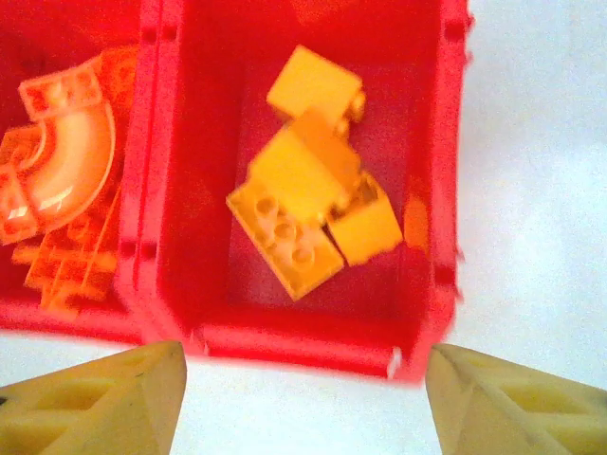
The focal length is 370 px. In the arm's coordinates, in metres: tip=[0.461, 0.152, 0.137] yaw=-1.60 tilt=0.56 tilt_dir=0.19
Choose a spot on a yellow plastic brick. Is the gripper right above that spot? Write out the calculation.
Yellow plastic brick: at (300, 255)
Going straight down, the gripper lands at: (333, 303)
Offset right in the picture ≈ -0.016 m
Offset up in the picture ≈ 0.027 m
Picture right, in the arm's axes = (cos(yaw), sin(yaw)) = (cos(-1.60), sin(-1.60)) = (-0.029, -1.000)
Picture up, in the arm's axes = (-sin(yaw), cos(yaw)) = (1.000, -0.029)
Move = offset right · picture right + offset up · picture up = -0.016 · (-0.029, -1.000) + 0.027 · (1.000, -0.029) = (0.027, 0.015) m
New position = tip + move = (0.461, 0.152) + (0.027, 0.015) = (0.488, 0.167) m
Distance to move = √(0.027² + 0.015²) = 0.031 m
Lined up (within 0.02 m)? 0.031 ≥ 0.02, so no
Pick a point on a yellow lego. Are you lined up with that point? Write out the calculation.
Yellow lego: at (365, 229)
Going straight down, the gripper lands at: (333, 303)
Offset right in the picture ≈ 0.017 m
Offset up in the picture ≈ 0.040 m
Picture right, in the arm's axes = (cos(yaw), sin(yaw)) = (cos(-1.60), sin(-1.60)) = (-0.029, -1.000)
Picture up, in the arm's axes = (-sin(yaw), cos(yaw)) = (1.000, -0.029)
Move = offset right · picture right + offset up · picture up = 0.017 · (-0.029, -1.000) + 0.040 · (1.000, -0.029) = (0.040, -0.018) m
New position = tip + move = (0.461, 0.152) + (0.040, -0.018) = (0.501, 0.134) m
Distance to move = √(0.040² + (-0.018)²) = 0.044 m
Lined up (within 0.02 m)? 0.044 ≥ 0.02, so no
